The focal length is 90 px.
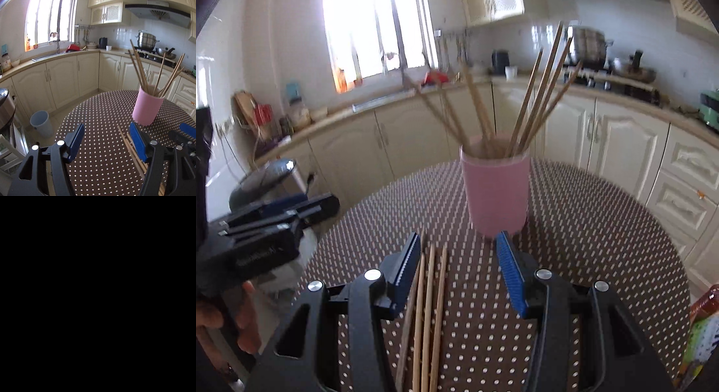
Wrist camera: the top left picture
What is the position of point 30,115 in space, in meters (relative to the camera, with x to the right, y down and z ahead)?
(-0.823, 0.194, 0.881)

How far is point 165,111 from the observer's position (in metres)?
0.31

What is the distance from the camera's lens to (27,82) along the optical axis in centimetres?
73.7

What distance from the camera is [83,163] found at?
0.562ft

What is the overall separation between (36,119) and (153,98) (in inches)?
43.59

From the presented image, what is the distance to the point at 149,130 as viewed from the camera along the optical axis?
0.24 m

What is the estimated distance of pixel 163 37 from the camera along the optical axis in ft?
2.95

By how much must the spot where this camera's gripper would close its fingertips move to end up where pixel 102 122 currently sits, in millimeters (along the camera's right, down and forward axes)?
(1, 37, 149)

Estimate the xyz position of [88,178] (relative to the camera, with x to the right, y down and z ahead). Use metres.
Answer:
(-0.025, 0.170, 0.142)

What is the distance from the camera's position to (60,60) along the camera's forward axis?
0.92 meters

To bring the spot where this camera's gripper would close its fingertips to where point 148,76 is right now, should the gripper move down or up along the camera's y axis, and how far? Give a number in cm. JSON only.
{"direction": "up", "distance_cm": 28.3}

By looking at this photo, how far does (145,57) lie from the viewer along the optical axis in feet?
3.06

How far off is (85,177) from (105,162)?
0.06 m

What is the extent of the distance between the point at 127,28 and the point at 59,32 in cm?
115.3

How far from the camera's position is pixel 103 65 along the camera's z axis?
1.33 m

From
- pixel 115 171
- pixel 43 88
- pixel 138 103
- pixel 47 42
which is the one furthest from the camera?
pixel 47 42

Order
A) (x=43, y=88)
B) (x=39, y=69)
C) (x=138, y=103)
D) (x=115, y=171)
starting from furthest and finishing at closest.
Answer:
(x=43, y=88), (x=39, y=69), (x=138, y=103), (x=115, y=171)

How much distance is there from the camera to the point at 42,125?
762 millimetres

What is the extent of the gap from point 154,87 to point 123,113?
0.14 meters

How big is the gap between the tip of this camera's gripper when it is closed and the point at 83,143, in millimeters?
129

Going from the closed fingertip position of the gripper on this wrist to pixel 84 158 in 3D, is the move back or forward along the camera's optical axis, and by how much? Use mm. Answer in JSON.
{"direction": "forward", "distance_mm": 54}

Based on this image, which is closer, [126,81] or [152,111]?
[152,111]

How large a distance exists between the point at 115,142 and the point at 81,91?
1.21m

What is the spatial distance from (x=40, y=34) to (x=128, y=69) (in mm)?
1442

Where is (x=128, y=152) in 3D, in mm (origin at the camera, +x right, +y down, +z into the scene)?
(72, 136, 194)

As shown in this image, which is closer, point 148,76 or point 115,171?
point 115,171

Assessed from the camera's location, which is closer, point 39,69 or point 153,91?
point 153,91
